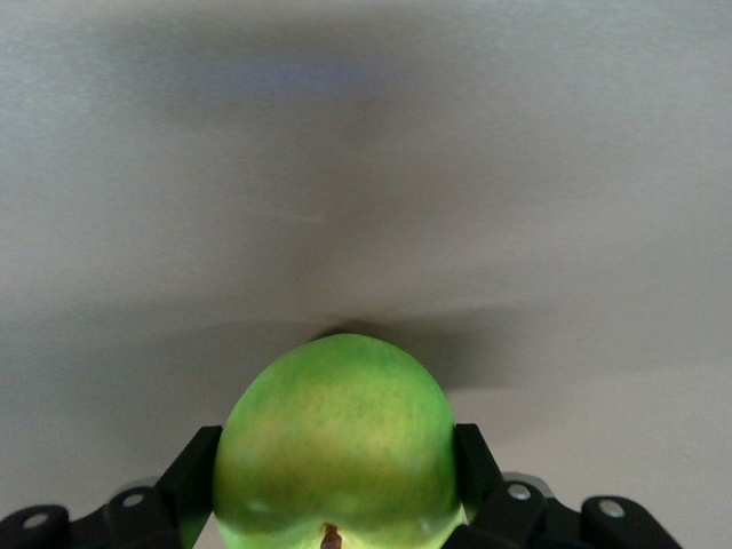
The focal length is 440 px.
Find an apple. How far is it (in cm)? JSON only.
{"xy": [336, 458], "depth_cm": 11.1}
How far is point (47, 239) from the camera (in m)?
0.152
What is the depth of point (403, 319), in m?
0.162
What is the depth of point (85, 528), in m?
0.103
